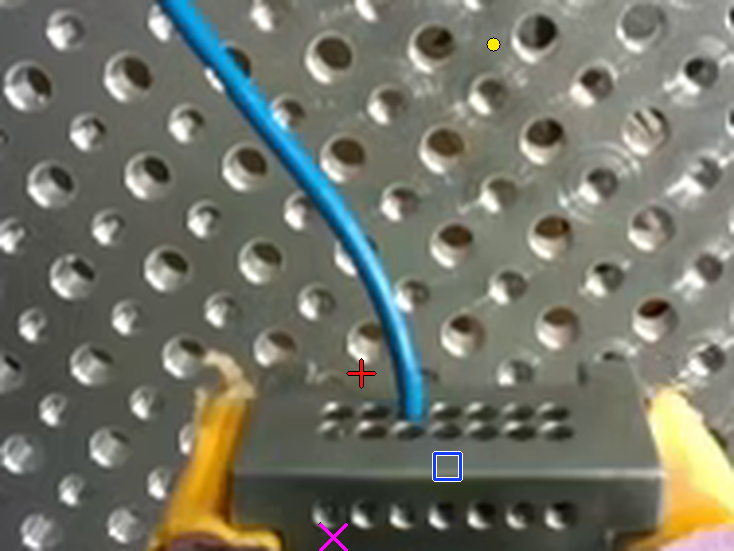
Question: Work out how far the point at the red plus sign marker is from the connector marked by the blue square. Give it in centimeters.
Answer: 14.1 cm.

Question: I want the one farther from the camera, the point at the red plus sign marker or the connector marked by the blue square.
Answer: The point at the red plus sign marker.

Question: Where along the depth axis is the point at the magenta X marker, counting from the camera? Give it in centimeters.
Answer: 11.4 cm.

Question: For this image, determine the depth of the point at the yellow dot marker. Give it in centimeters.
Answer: 22.5 cm.

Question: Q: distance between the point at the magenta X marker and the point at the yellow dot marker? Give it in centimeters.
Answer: 13.4 cm.

